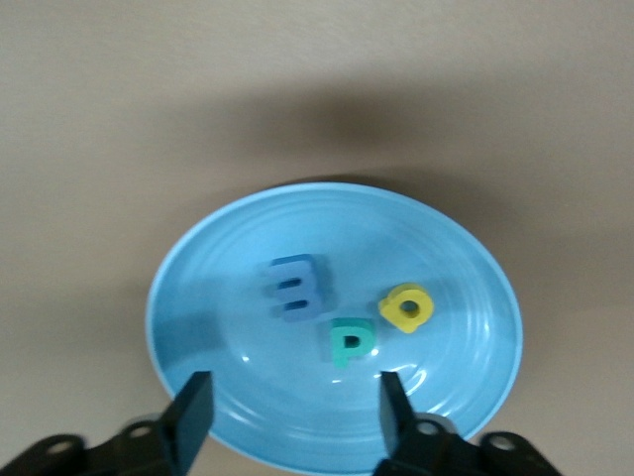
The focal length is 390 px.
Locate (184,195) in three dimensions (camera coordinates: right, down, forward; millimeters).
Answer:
(-69, -24, 195)

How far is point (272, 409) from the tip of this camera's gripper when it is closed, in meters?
0.090

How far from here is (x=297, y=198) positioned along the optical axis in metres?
0.177

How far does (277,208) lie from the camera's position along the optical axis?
0.183m

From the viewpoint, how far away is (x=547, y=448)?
257mm

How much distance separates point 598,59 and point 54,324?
318 mm

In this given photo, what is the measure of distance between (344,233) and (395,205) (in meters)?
0.031

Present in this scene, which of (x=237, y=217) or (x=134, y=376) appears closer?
(x=237, y=217)

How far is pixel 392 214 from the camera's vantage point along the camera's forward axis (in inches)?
6.97

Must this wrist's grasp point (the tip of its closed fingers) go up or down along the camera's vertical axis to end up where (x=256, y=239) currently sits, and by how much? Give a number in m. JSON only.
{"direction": "up", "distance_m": 0.064}

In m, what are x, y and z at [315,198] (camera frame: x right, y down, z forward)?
(-0.002, -0.020, 0.178)

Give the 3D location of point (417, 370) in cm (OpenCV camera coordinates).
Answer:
(5.7, 7.4, 22.3)

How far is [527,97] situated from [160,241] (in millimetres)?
192

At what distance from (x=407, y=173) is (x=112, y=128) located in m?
0.143

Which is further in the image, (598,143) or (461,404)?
(461,404)

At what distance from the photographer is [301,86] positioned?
170mm

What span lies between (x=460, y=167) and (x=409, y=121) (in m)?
0.033

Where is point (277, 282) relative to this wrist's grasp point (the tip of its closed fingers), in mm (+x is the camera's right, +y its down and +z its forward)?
(-12, -41, 42)

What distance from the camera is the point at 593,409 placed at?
0.240 m

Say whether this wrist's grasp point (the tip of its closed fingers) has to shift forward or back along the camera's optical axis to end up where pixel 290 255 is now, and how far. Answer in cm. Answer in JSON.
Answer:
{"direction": "forward", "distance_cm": 3.5}

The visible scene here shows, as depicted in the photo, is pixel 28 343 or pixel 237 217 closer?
pixel 237 217

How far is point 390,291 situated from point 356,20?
12.8cm

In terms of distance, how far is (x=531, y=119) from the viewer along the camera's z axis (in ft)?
0.558

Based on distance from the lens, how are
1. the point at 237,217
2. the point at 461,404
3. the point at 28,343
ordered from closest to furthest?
the point at 237,217 < the point at 461,404 < the point at 28,343

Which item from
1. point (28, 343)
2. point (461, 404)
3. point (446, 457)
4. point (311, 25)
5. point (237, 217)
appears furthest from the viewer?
point (28, 343)

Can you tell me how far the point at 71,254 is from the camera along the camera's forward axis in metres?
0.214

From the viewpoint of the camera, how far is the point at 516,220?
0.624 ft
